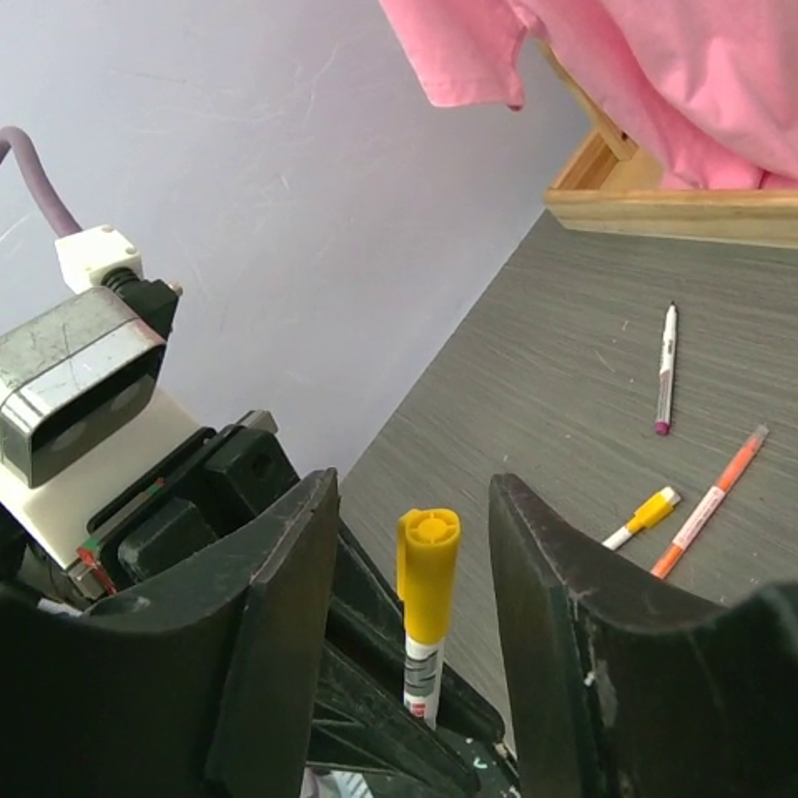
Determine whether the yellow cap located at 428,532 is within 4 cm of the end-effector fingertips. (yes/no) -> Yes.
